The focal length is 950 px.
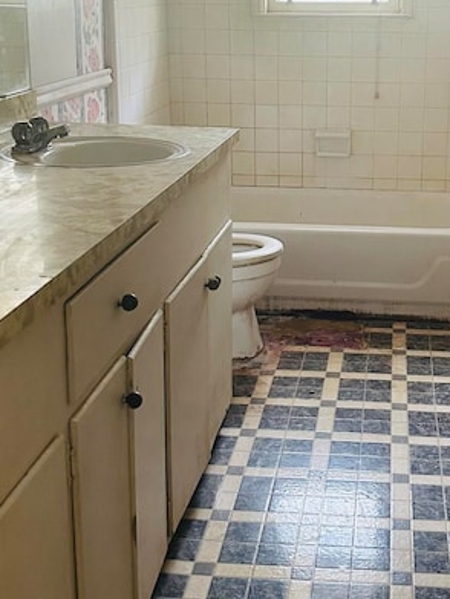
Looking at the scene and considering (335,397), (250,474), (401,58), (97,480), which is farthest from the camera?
(401,58)

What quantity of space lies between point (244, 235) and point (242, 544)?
1.59 meters

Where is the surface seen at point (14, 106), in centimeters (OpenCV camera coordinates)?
(-57, -53, 262)

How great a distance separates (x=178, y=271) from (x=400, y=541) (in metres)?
0.85

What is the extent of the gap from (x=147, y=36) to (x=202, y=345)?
1.98 m

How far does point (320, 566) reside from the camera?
2.24m

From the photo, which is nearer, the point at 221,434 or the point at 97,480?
the point at 97,480

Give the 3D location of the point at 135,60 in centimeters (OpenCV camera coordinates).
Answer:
(-36, -97, 382)

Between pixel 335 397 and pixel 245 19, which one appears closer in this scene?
pixel 335 397

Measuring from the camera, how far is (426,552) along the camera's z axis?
7.47ft

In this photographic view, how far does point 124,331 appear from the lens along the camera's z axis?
5.82ft

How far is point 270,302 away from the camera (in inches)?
154

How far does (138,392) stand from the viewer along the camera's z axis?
6.02ft

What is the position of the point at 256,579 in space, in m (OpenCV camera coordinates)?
(0.07, 0.63, 2.20)

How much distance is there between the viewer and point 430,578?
2.18 meters

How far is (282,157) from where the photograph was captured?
442cm

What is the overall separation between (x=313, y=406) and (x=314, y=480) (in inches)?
18.3

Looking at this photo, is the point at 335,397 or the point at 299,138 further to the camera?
the point at 299,138

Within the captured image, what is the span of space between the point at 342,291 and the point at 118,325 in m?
2.20

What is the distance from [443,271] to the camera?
3.69 m

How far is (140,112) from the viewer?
154 inches

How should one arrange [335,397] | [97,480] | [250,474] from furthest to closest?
[335,397], [250,474], [97,480]

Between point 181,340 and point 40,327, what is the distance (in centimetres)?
85
